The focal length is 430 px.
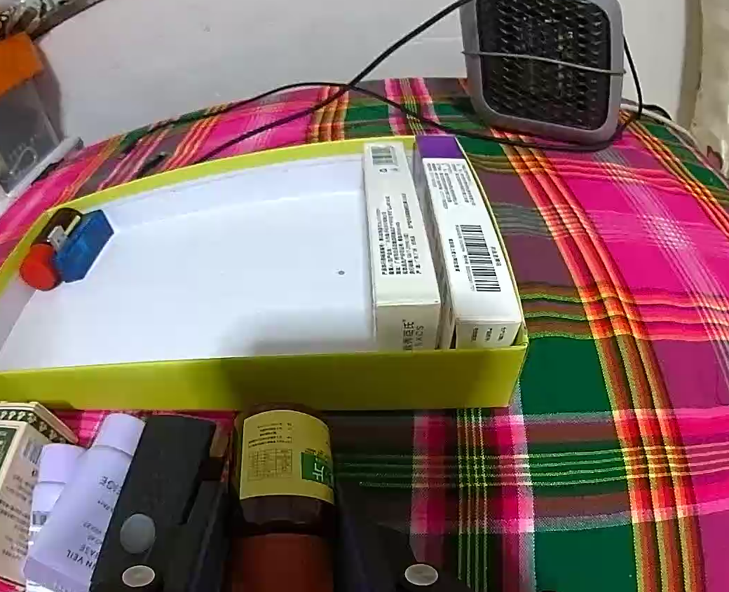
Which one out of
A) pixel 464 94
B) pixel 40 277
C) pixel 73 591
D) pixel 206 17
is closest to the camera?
pixel 73 591

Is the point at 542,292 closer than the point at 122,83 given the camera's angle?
Yes

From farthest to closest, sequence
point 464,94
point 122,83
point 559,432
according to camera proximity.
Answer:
1. point 122,83
2. point 464,94
3. point 559,432

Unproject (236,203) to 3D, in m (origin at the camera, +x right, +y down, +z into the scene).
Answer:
(-0.075, -0.058, 0.253)

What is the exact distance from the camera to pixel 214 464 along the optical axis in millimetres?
121

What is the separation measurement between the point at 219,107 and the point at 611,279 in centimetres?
43.0

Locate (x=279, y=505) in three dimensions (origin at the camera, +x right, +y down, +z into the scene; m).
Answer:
(-0.020, 0.052, 0.097)

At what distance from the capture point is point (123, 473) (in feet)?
0.387

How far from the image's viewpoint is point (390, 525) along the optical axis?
4.69 inches

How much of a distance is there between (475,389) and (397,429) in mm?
30

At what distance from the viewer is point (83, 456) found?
0.391 ft

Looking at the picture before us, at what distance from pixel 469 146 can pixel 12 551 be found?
34.4 centimetres

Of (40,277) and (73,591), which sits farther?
(40,277)

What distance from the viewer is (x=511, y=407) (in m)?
0.145

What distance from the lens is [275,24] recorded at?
20.68 inches

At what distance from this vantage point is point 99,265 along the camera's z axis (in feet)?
0.779

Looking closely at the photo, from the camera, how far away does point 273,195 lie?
24.9 centimetres

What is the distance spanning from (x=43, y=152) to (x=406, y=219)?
2.153ft

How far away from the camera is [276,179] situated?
242mm

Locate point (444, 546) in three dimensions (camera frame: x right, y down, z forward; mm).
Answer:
(27, 73, 113)

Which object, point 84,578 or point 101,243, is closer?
point 84,578

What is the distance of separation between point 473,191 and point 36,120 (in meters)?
0.681

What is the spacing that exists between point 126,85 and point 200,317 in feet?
1.931
